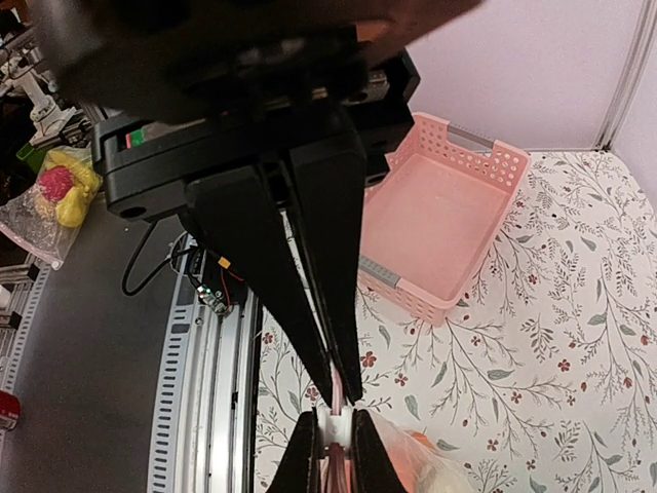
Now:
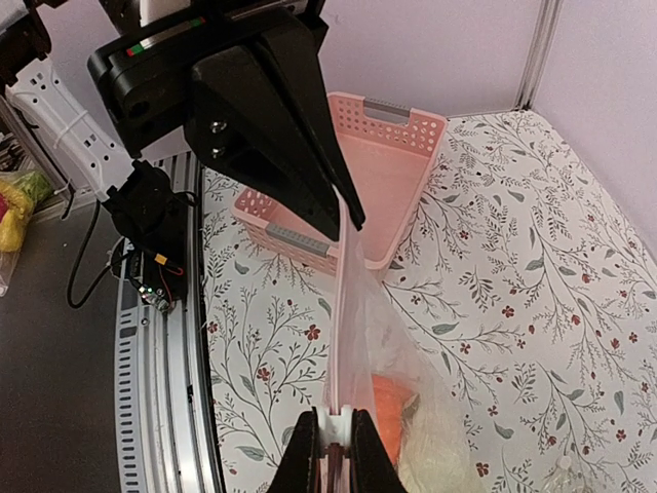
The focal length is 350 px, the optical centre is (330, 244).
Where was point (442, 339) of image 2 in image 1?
[496, 385]
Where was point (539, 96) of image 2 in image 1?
[620, 137]
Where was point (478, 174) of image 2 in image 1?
[554, 215]
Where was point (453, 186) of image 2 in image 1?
[527, 226]
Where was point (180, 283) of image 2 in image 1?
[240, 289]
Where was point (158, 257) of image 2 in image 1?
[222, 260]
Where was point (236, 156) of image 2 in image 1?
moved
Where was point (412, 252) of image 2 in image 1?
[479, 290]
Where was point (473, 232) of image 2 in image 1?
[542, 277]
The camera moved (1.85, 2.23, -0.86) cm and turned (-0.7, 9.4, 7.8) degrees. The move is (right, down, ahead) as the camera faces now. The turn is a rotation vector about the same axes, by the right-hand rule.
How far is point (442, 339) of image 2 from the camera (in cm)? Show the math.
Match in image 1: (496, 385)
Lens distortion: too large to triangulate
Estimated depth: about 39.3 cm
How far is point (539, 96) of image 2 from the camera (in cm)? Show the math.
Match in image 1: (620, 137)
Lens distortion: too large to triangulate
Estimated depth: about 64.0 cm
